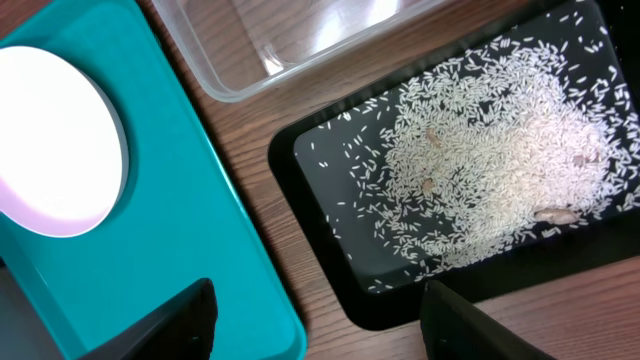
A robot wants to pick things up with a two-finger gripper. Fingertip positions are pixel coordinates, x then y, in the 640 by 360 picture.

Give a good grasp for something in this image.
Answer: [[240, 76], [253, 111]]

